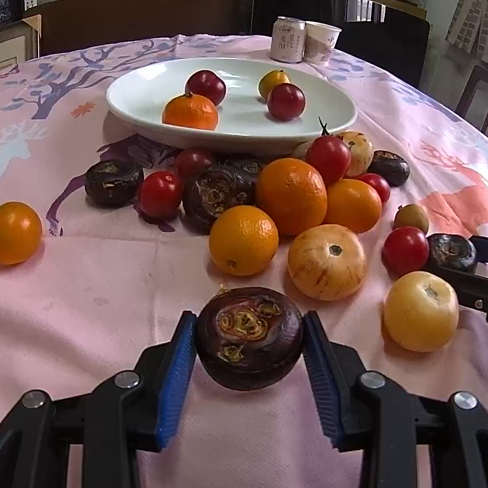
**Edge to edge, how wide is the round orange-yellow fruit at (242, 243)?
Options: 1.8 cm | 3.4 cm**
3.4 cm

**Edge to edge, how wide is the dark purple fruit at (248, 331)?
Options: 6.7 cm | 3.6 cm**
3.6 cm

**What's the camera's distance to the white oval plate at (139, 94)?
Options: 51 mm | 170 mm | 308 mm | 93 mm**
308 mm

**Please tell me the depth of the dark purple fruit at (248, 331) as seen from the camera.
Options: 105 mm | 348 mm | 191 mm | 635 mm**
105 mm

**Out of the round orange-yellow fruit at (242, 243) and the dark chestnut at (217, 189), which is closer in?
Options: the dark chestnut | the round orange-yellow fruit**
the round orange-yellow fruit

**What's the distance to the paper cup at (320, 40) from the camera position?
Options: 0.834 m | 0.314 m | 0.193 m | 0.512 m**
0.512 m

